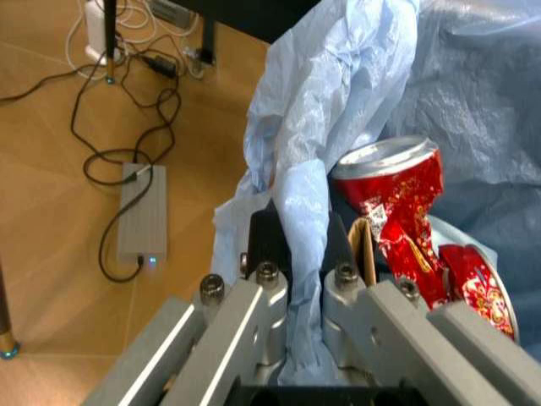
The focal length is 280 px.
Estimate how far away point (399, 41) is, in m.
0.13
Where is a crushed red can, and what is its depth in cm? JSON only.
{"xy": [397, 190], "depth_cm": 13.7}
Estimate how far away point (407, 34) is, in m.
0.13
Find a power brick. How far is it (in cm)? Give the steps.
Position in the image: (139, 211)
Opposite edges: (122, 213), (166, 213)
Size in the image = 166 − 122 = 44 px
Real size ≈ 12.7 cm
Distance = focal length × real size ÷ size in the image = 280 × 12.7 ÷ 44 = 80.8 cm
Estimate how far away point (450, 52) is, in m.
0.15
